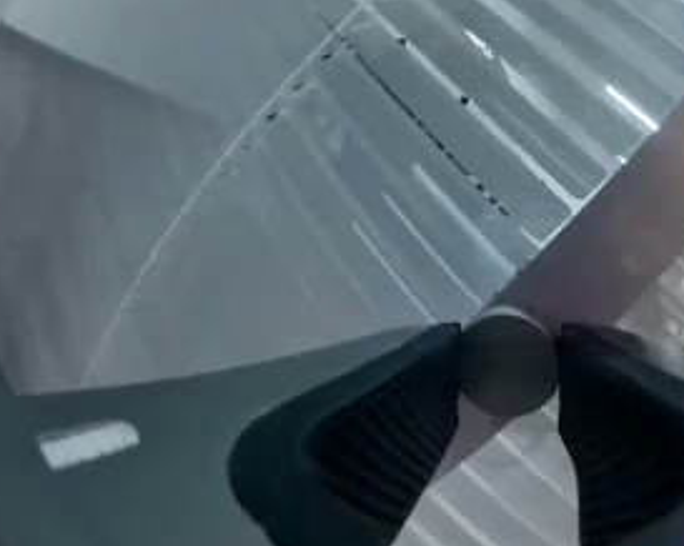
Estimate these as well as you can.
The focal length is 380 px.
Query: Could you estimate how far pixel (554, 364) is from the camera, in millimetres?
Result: roughly 102 millimetres
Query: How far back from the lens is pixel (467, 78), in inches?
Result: roughly 5.3 inches
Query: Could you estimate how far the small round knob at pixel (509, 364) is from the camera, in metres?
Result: roughly 0.109 metres
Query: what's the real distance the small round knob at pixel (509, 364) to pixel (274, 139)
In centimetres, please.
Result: roughly 15.3 centimetres
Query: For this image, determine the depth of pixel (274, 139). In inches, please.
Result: roughly 7.7 inches
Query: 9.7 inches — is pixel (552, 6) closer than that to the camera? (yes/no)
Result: yes
